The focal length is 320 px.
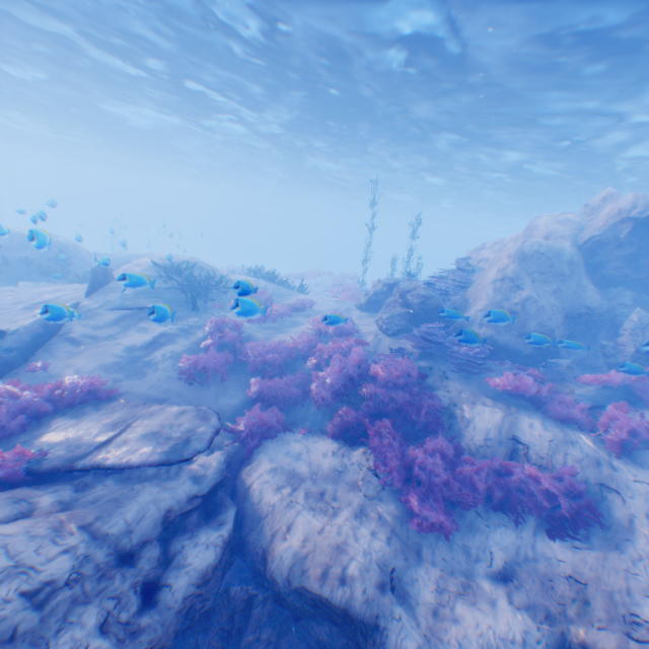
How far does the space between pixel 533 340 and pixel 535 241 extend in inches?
278

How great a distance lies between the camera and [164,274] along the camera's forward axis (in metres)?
14.5

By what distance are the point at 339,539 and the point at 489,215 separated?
4775 centimetres

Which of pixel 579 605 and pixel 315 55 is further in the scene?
pixel 315 55

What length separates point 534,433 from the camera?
26.4 ft

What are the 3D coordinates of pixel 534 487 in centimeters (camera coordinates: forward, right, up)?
(711, 461, -356)

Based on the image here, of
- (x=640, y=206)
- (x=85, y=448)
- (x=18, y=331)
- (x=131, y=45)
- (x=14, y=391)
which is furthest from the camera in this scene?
(x=131, y=45)

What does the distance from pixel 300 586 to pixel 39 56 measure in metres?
28.0

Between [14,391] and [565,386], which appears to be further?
[565,386]

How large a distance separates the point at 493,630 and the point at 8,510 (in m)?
7.93

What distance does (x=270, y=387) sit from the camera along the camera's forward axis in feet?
32.1

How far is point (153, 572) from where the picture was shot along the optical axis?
5.22 m

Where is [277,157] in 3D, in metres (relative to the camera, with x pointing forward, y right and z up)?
(31.67, -4.60, 16.28)

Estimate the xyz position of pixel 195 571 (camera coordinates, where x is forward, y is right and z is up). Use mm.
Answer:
(5418, -2159, -4123)

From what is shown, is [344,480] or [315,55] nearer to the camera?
[344,480]

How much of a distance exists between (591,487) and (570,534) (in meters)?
1.17

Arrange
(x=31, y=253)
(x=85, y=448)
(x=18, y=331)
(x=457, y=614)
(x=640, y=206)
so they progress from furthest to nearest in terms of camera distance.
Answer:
(x=31, y=253) > (x=640, y=206) > (x=18, y=331) > (x=85, y=448) > (x=457, y=614)

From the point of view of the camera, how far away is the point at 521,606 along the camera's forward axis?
18.8ft

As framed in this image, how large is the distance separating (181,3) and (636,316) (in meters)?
19.8

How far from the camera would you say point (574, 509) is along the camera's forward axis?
6957 millimetres

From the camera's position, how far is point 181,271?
14.2 metres

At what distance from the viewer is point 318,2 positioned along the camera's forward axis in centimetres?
1101

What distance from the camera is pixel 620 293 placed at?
12688mm
